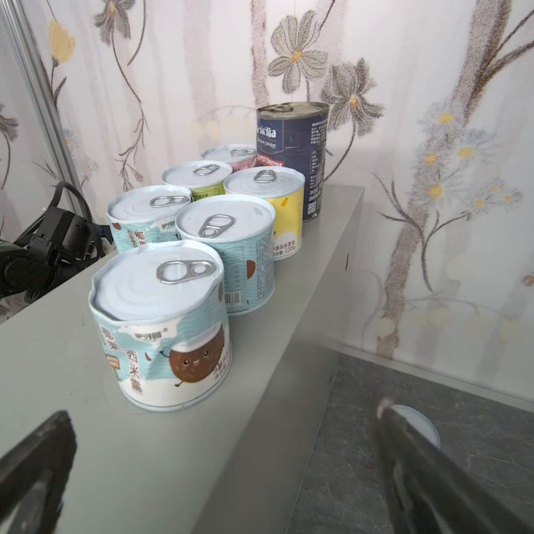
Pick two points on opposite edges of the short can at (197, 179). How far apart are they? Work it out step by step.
True span ~ 6.2 cm
Edge pixels: (173, 185), (232, 172)
Span in pixels = sqrt((232 - 173)**2 + (185 - 172)**2) = 60 px
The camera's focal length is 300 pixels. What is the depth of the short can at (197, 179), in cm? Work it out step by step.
Distance from the camera = focal length * true span / span in pixels = 300 * 6.2 / 60 = 31.0 cm
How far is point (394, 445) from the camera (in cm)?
8.6
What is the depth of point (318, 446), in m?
0.481
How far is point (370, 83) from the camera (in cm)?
44.6
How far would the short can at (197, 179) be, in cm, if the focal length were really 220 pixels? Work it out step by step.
Distance from the camera = focal length * true span / span in pixels = 220 * 6.2 / 60 = 22.7 cm
